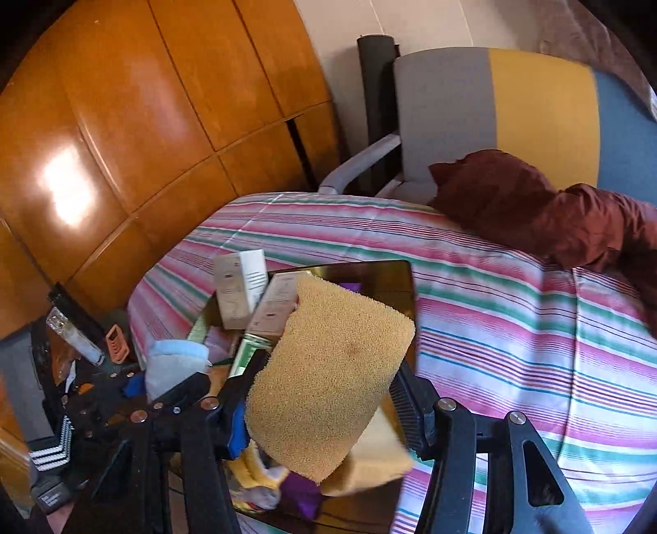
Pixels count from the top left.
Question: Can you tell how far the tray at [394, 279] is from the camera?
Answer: 28.4 cm

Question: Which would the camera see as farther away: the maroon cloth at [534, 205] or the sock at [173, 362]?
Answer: The maroon cloth

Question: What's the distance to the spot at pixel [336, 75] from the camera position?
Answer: 97.2 cm

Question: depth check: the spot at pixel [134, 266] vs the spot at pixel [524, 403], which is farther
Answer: The spot at pixel [134, 266]

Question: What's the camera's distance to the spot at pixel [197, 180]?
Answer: 76.8 cm

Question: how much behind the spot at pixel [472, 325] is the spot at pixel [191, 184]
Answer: 52.2 cm

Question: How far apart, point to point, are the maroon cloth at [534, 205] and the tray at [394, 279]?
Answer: 20.4 cm

